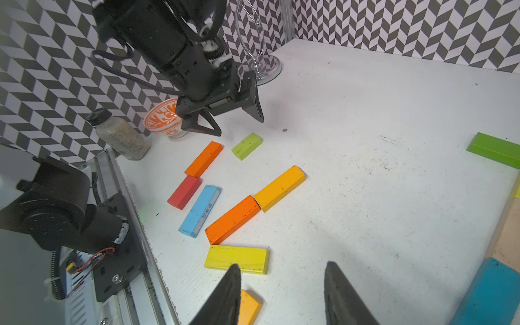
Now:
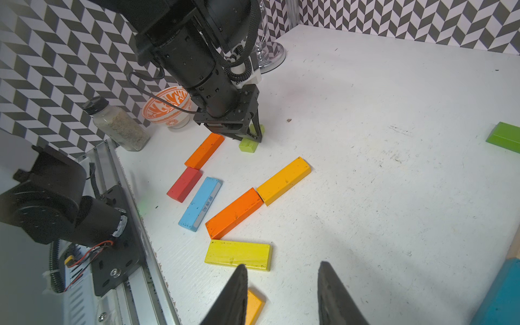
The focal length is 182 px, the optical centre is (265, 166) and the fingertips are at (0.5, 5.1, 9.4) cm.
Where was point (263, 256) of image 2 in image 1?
[260, 260]
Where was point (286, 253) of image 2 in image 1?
[282, 257]
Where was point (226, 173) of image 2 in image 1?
[225, 181]
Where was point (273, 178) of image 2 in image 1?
[270, 186]
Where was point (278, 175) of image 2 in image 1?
[274, 183]
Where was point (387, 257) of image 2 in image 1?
[376, 259]
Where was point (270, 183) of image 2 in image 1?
[267, 190]
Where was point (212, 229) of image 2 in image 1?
[211, 235]
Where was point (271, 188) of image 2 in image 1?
[268, 195]
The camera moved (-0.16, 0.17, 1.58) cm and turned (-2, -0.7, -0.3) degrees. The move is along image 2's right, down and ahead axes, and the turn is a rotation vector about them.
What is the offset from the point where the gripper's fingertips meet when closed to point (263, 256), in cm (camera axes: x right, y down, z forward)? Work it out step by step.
Match in image 1: (260, 260)
Lens distortion: small
Corrected for the turn = (260, 260) rotated by (2, 0.7, 0.3) degrees = (262, 252)
Disparity in y = 252 - 256 = -4 px, too small to triangulate
Estimated depth ≈ 22.8 cm
Right of the camera ≈ -0.3 cm
Down from the camera ≈ 10.6 cm
Offset = (right, down, depth) - fingertips = (-0.3, 10.6, 22.8) - (0.5, 5.1, 9.4) = (-0.8, 5.5, 13.4) cm
Is that point where the fingertips would close? no
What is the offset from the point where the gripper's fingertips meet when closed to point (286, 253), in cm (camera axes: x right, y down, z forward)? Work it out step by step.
Match in image 1: (282, 257)
Lens distortion: small
Corrected for the turn = (282, 257) rotated by (2, 0.7, 0.3) degrees = (283, 249)
Disparity in y = 249 - 253 = -4 px, too small to triangulate
Estimated depth ≈ 22.9 cm
Right of the camera ≈ 2.5 cm
Down from the camera ≈ 10.3 cm
Offset = (right, down, depth) - fingertips = (2.5, 10.3, 22.9) - (0.5, 5.1, 9.4) = (2.0, 5.2, 13.5) cm
Is that point where the fingertips would close? no
